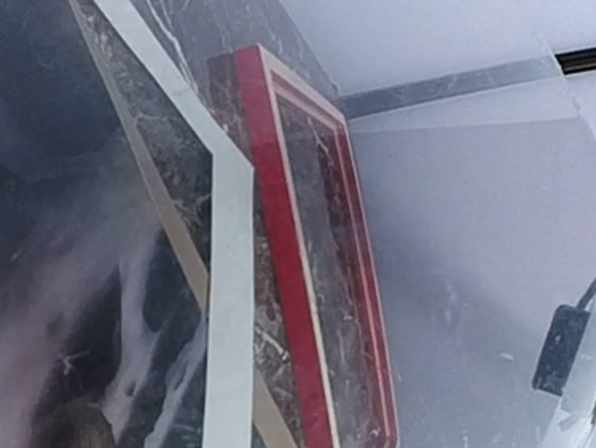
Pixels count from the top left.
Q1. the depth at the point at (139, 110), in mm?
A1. Roughly 223mm from the viewpoint.

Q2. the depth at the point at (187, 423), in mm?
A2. Roughly 209mm from the viewpoint.

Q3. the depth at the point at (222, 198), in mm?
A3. Roughly 290mm from the viewpoint.

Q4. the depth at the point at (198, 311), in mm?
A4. Roughly 239mm from the viewpoint.

